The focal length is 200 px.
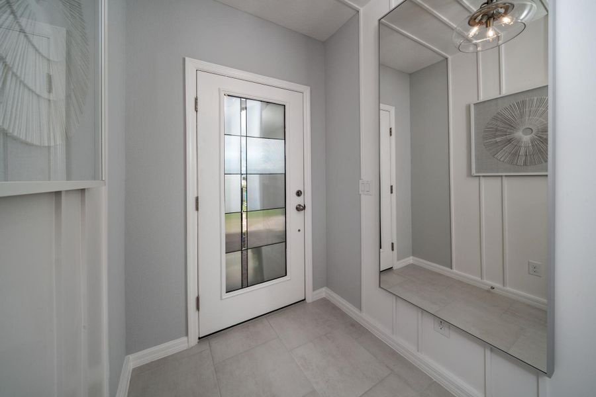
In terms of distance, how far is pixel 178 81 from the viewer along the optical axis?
1.50 m

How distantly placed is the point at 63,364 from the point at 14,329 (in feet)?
0.83

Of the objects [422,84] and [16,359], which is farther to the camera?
[422,84]

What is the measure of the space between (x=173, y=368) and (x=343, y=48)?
2.94 metres

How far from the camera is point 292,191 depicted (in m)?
2.02

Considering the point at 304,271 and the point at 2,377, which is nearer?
the point at 2,377

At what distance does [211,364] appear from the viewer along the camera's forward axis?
140cm

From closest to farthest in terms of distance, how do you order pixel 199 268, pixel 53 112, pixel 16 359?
pixel 16 359 < pixel 53 112 < pixel 199 268

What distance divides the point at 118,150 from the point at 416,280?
6.79 feet

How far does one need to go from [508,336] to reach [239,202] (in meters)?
1.84

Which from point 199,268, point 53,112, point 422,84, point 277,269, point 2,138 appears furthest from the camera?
point 277,269

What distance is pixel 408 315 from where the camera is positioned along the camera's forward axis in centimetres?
146

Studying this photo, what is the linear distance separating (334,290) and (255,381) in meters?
1.09

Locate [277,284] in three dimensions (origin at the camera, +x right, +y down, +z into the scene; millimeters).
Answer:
(-194, 831, 1956)

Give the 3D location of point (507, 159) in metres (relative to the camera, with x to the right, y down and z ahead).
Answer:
(1.03, -0.19, 1.00)

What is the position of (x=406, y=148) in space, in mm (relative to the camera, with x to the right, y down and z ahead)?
(781, -361, 1468)

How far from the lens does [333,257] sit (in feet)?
7.09

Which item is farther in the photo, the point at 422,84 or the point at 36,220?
the point at 422,84

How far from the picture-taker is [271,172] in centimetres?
191

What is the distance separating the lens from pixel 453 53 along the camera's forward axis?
1169 millimetres

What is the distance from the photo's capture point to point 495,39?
1.01 metres

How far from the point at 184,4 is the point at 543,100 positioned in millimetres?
2267

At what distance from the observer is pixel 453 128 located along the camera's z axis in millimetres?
1189
